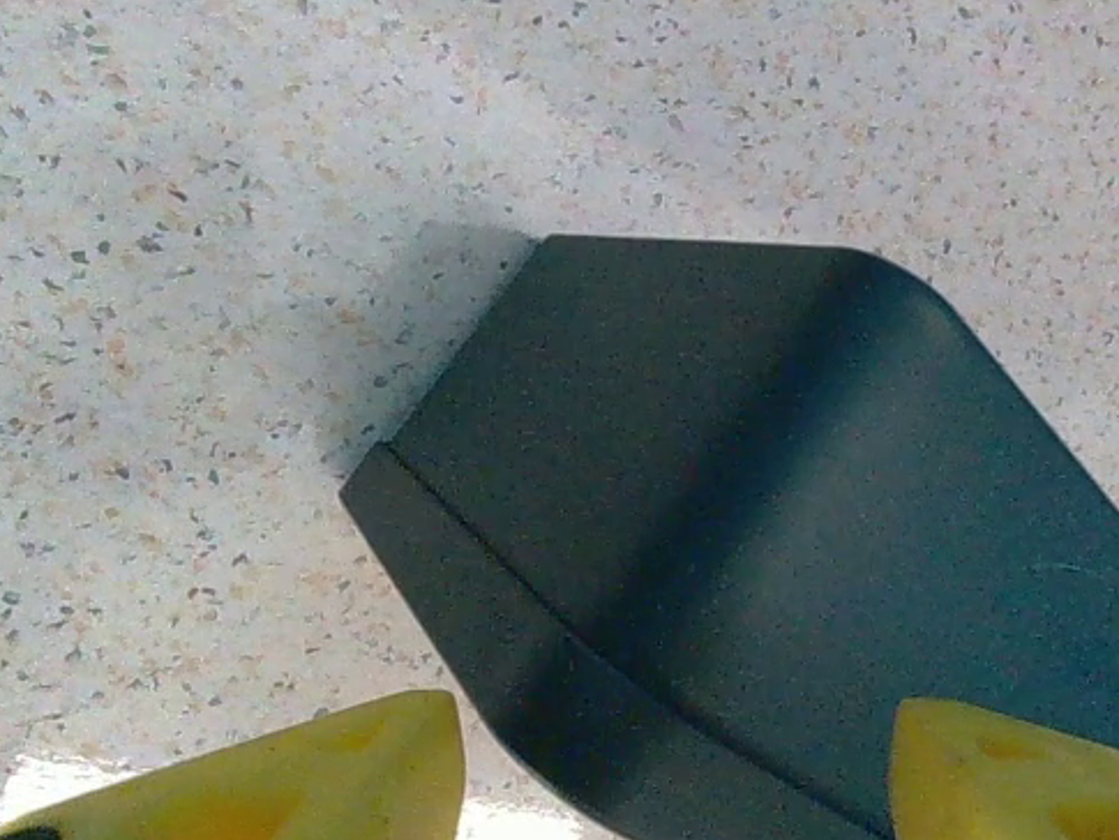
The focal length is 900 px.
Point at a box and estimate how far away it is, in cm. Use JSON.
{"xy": [801, 555], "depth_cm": 10.7}
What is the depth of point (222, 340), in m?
0.188
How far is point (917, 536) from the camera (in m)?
0.115
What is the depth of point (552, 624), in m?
0.108
